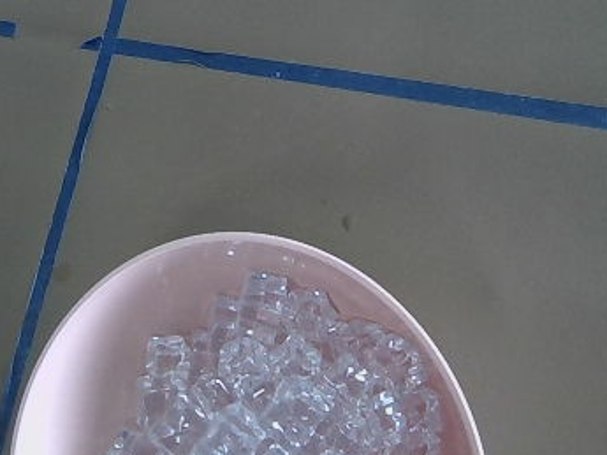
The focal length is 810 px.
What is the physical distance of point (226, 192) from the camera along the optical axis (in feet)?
1.46

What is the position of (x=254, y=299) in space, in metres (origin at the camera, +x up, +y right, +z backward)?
(-0.033, -0.023, -0.382)

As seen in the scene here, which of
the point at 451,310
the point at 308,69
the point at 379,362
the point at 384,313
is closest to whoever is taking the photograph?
the point at 384,313

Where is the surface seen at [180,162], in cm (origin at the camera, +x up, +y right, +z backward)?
(3.7, -7.0, -45.6)

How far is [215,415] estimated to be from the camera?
1.256 feet

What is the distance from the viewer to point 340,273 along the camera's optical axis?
1.072 ft

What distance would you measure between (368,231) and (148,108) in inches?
5.94

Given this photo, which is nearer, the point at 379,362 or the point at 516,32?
the point at 379,362

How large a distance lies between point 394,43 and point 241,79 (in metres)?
0.09

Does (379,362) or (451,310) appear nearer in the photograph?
(379,362)

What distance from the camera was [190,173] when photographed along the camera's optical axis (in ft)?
1.49

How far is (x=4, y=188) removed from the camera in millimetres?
494

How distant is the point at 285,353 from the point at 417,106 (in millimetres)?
142

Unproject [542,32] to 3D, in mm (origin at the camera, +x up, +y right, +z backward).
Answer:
(96, 117, -400)

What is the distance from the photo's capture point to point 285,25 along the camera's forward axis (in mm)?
445

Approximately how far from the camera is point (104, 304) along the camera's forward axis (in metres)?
0.36

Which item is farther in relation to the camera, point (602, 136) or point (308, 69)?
point (308, 69)

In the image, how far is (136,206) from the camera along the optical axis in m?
0.46

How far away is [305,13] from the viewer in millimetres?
441

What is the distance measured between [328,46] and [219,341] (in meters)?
0.17

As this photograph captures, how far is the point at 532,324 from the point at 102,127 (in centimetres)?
26.3

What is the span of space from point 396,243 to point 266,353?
0.09 metres

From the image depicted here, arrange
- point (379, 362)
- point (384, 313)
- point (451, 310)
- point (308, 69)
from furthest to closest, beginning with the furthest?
point (308, 69) → point (451, 310) → point (379, 362) → point (384, 313)
